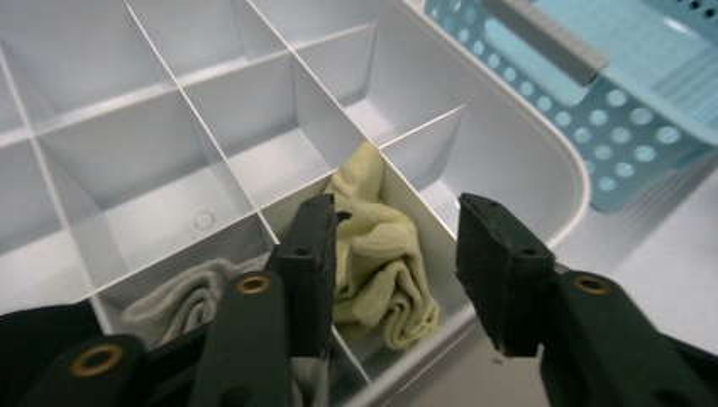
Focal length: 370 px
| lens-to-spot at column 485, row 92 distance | 17.9 centimetres |
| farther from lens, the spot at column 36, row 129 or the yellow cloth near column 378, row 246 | The spot at column 36, row 129 |
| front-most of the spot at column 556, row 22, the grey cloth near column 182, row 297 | The grey cloth near column 182, row 297 |
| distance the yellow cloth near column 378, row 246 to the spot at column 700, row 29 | 44.9 centimetres |
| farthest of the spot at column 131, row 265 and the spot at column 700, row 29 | The spot at column 700, row 29 |
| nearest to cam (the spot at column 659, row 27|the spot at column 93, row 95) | The spot at column 93, row 95 |
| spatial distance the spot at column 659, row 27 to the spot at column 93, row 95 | 49.3 centimetres |
